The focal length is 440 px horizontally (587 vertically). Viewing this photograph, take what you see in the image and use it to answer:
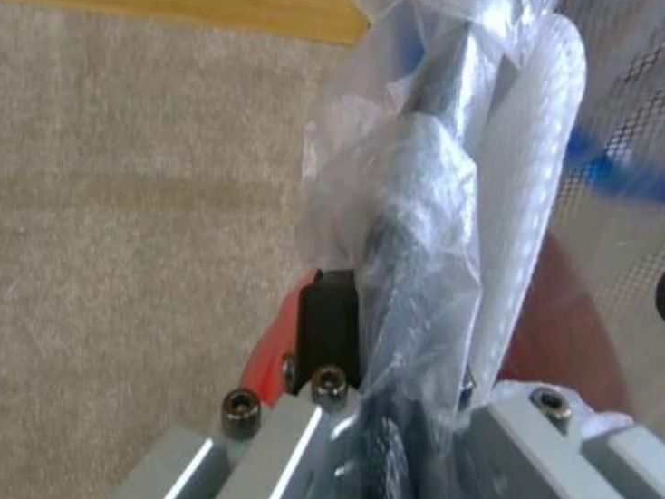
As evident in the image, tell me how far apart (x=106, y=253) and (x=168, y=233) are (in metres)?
0.068

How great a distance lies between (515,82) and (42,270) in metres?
0.471

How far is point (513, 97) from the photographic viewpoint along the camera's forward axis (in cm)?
13.1

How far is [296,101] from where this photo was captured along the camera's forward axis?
0.678 metres

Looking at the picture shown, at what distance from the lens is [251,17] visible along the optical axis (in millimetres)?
699

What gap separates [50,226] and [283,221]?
0.857 ft

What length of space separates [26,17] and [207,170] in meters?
0.286

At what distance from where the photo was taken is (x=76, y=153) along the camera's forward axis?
51.5cm

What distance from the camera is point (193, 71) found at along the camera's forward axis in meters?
0.635

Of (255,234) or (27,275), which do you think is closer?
(27,275)

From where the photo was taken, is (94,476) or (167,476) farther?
(94,476)

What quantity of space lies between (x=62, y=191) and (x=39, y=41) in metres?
0.189

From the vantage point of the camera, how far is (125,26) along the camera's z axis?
2.052 ft

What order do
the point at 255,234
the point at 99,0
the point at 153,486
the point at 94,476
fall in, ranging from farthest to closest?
the point at 99,0 → the point at 255,234 → the point at 94,476 → the point at 153,486

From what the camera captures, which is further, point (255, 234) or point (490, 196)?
point (255, 234)

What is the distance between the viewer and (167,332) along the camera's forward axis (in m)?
0.457

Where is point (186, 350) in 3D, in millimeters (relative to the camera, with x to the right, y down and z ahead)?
(-153, 79, 454)

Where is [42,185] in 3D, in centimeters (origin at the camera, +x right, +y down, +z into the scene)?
(-32.2, -5.4, 48.3)

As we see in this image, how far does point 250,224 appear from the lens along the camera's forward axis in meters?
0.554

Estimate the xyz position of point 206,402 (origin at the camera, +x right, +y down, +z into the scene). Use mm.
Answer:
(-127, 115, 436)

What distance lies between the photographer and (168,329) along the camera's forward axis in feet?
1.503

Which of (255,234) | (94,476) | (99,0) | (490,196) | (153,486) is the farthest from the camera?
(99,0)

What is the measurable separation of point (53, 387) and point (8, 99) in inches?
11.26
